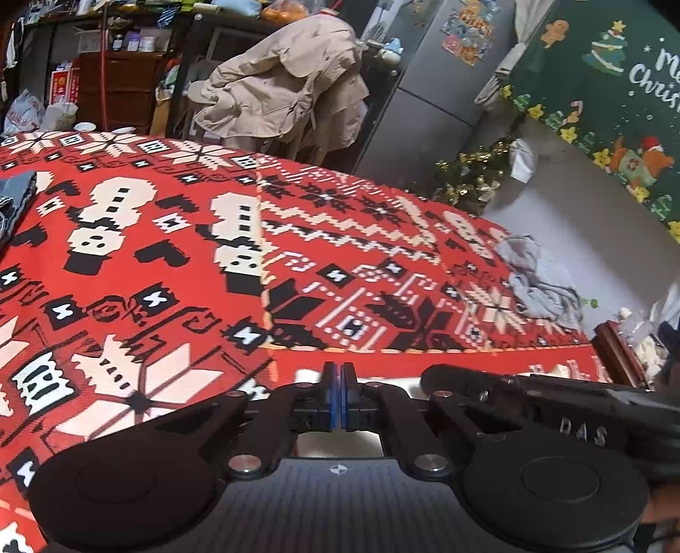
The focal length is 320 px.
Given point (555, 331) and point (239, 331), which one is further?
point (555, 331)

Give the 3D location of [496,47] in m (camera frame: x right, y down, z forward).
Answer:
(0.769, -1.224, 1.036)

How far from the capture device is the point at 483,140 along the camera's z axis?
1.35 meters

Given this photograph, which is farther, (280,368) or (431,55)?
(431,55)

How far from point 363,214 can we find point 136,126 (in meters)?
1.51

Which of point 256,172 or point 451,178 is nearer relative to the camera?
point 256,172

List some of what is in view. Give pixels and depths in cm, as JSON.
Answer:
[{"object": "beige coat", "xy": [285, 85], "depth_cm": 76.0}, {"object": "crumpled grey garment", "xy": [538, 283], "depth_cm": 41.4}, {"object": "red patterned cloth", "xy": [179, 264], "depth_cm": 21.6}]

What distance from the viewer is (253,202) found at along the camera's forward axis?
1.026 ft

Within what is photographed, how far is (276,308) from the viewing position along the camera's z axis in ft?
0.75

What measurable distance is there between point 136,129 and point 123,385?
163.8 cm

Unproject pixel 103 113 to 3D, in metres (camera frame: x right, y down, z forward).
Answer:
(-1.107, -0.858, 0.977)

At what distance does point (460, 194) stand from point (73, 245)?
1.49 metres

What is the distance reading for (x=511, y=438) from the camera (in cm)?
6.1

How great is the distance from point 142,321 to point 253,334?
0.246 ft

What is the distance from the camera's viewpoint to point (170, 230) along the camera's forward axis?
0.24 m

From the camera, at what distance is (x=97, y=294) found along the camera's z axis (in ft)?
0.55

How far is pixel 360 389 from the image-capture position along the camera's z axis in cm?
11.6

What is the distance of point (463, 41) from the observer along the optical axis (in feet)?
3.38
